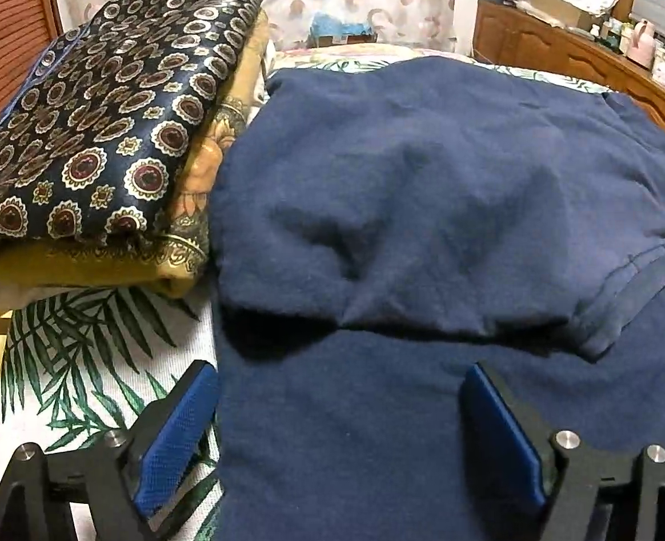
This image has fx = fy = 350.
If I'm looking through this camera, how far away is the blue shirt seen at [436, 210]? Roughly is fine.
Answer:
That's 13 centimeters.
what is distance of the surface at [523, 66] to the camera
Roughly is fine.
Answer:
Around 146 centimeters.
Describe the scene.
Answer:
A two-fingered gripper is held over a navy blue garment that is partly folded on a surface covered with a leaf-print cloth. Folded patterned fabrics are stacked beside it on the left. Wooden furniture with small items on top stands in the background.
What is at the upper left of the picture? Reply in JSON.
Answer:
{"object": "folded dark fabric with a round medallion pattern"}
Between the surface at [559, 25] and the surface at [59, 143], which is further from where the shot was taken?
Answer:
The surface at [559, 25] is the farther one.
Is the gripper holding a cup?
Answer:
No, it isn't.
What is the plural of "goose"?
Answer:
Geese
